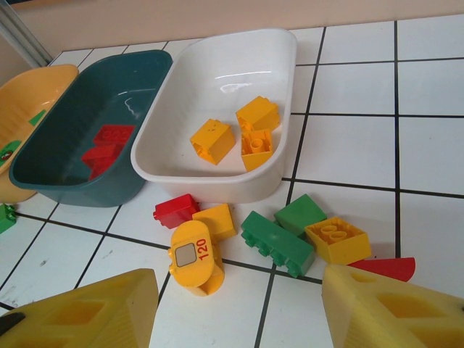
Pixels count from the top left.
Does moving the yellow lego at (338, 239) to where the white tray at (217, 65) is mean moving it farther from the camera or closer to the camera?
farther
Using the yellow lego at (338, 239) as the anchor, say whether the red lego at (175, 210) is right or left of it in the image.
left
quick depth q: does the teal tray at (87, 109) need to go farther from the cam or closer to the cam to get to the red lego at (175, 210)?
closer
